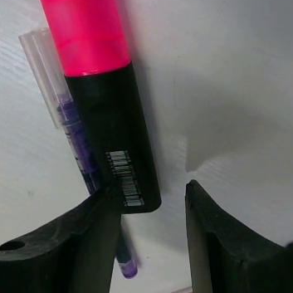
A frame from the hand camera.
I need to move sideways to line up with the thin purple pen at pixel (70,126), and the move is 36 mm to the left.
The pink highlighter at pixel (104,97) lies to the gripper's left.
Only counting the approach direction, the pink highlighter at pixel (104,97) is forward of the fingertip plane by 13 mm.
